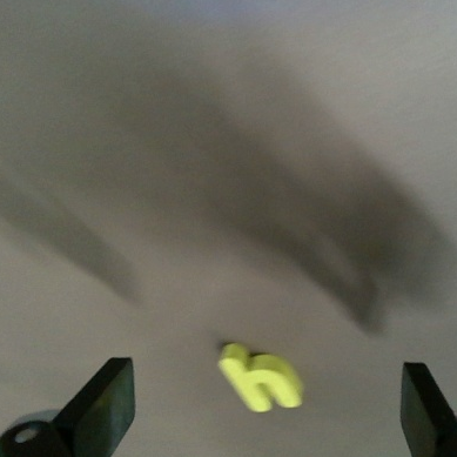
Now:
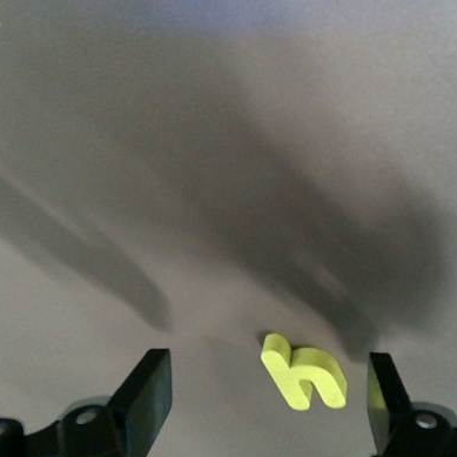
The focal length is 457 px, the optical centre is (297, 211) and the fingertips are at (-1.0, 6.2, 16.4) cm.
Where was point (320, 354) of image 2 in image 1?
[274, 358]
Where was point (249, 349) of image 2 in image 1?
[213, 355]
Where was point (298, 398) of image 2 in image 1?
[259, 400]
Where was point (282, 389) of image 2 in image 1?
[241, 393]
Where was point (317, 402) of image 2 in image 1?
[279, 404]
